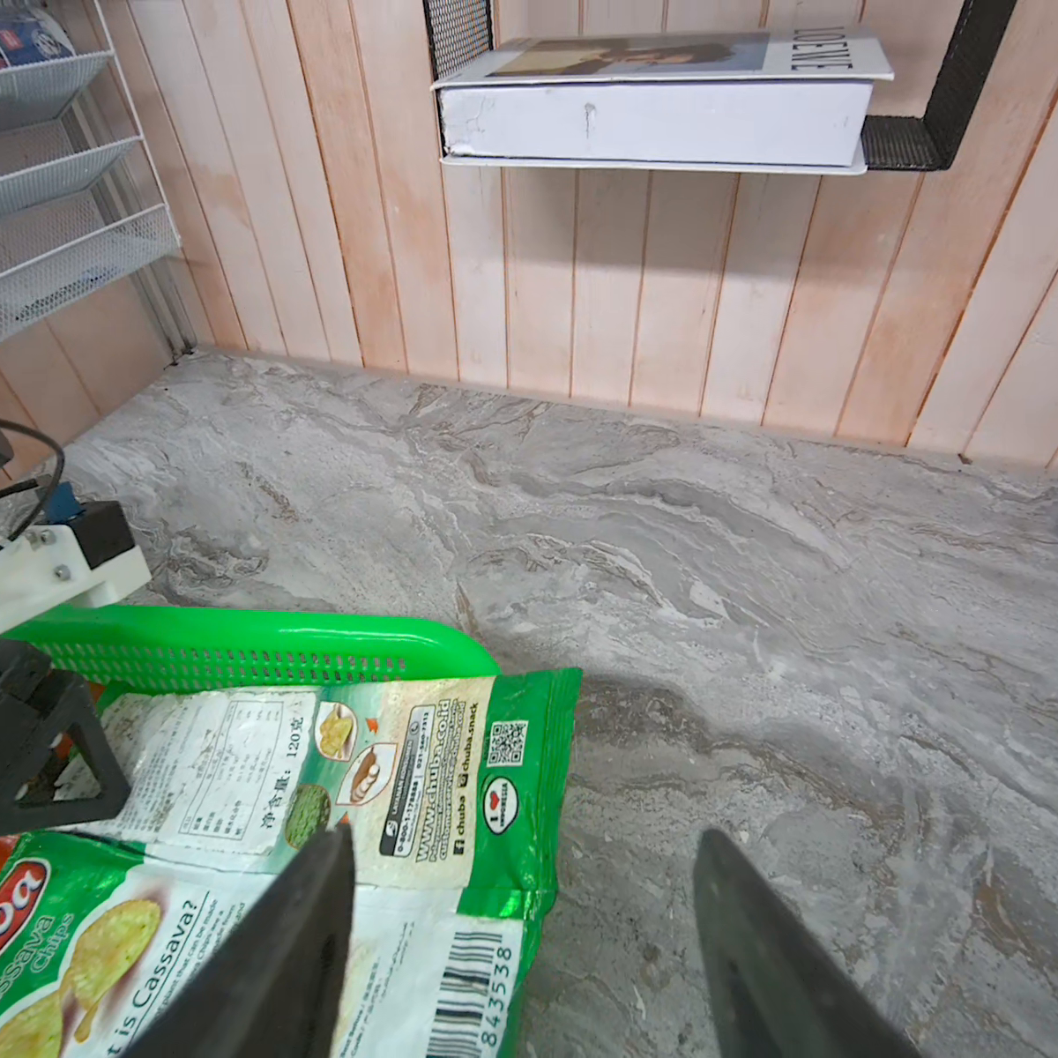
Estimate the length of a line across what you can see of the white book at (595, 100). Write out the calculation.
Actual span ≈ 25.7 cm
Edge pixels: (438, 100), (868, 100)
Span in pixels = 868 − 438 = 430 px
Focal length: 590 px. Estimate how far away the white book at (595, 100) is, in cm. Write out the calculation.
Distance from the camera = focal length × actual span / span in pixels = 590 × 25.7 / 430 = 35.3 cm
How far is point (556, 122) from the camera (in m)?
0.380
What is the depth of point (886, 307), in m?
0.538
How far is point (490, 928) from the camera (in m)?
0.240
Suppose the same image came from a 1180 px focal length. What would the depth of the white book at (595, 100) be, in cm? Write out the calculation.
Distance from the camera = focal length × actual span / span in pixels = 1180 × 25.7 / 430 = 70.5 cm
